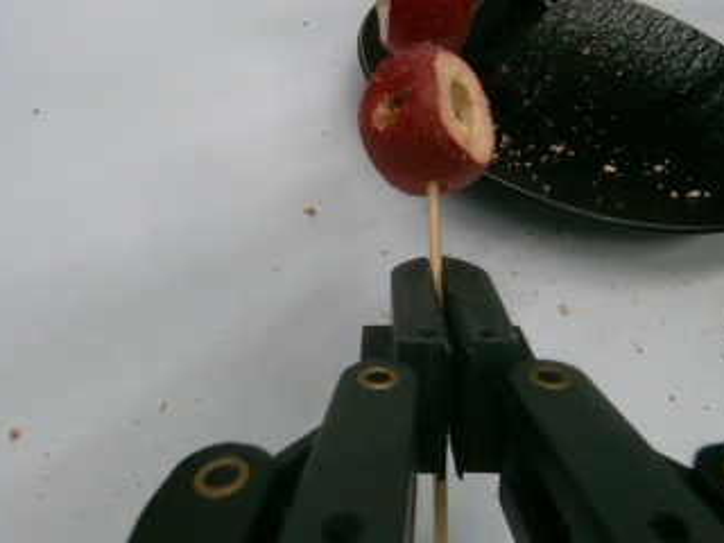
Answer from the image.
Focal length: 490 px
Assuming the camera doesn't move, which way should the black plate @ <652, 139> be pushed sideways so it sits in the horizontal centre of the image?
left

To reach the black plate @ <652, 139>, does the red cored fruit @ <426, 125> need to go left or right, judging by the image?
right

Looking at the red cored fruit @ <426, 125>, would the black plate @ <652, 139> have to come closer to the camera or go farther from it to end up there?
closer

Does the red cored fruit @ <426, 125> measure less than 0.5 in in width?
No

